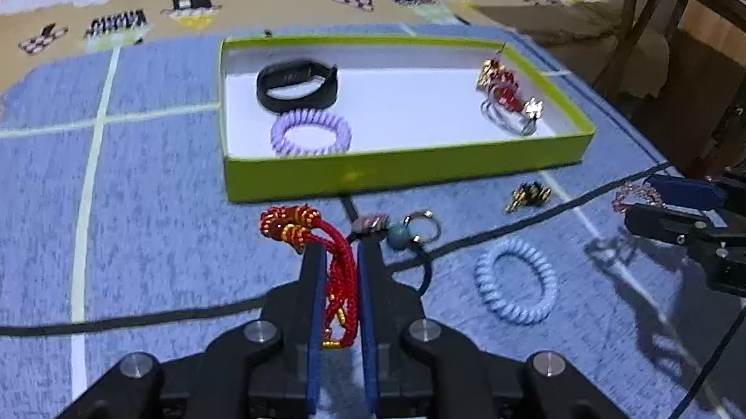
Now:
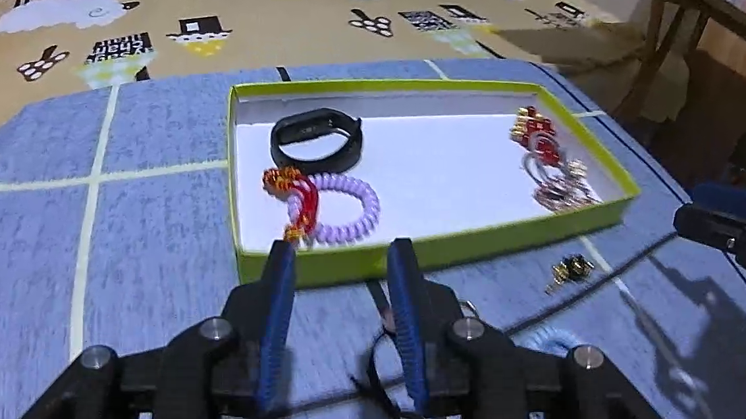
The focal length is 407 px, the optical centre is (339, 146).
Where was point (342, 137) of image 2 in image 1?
[320, 81]
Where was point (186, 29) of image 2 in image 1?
[178, 5]
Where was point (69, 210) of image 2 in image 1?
[76, 146]
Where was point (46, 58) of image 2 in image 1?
[46, 35]
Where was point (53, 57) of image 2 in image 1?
[53, 33]
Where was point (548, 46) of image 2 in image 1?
[525, 20]
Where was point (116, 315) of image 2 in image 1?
[117, 225]
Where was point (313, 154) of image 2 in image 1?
[293, 94]
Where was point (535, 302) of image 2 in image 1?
[494, 219]
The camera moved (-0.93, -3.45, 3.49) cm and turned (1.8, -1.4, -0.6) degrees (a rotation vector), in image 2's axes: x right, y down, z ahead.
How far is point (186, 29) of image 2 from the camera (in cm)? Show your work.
In image 1: (178, 5)
Lens distortion: too large to triangulate
Depth by eye ≈ 60.2 cm
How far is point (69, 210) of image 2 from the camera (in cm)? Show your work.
In image 1: (76, 146)
Lens distortion: too large to triangulate
Depth by eye ≈ 21.1 cm
